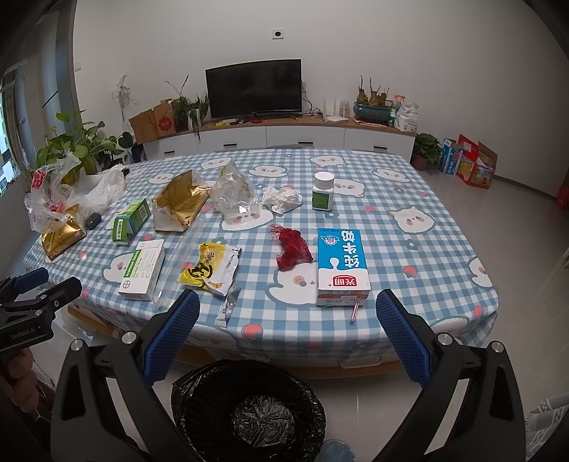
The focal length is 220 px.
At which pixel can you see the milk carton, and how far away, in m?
[341, 267], 0.273 m

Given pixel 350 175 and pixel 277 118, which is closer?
pixel 350 175

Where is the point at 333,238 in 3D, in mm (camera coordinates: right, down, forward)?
(62, 10, 309)

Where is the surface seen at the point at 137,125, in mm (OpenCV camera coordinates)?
(-1269, -876, 1330)

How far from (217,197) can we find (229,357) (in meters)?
0.349

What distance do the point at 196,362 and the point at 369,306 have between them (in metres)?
0.475

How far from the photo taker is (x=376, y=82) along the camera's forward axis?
1336 mm

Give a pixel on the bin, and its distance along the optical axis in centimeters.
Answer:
(249, 409), 48.3 centimeters

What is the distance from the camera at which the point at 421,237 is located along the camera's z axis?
366 mm

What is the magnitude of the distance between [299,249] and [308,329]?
0.394 feet

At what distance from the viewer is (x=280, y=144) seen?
154.1 centimetres

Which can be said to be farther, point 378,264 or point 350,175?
point 350,175

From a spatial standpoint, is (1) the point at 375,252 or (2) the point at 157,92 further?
(2) the point at 157,92

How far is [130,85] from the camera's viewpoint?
1325mm

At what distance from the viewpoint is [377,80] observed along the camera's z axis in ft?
4.329

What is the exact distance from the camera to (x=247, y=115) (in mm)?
1556

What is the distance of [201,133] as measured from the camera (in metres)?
1.485

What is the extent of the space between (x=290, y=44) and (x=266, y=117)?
63.8 centimetres

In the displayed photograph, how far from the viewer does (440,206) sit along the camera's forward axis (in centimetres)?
44.5

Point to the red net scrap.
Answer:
[292, 245]
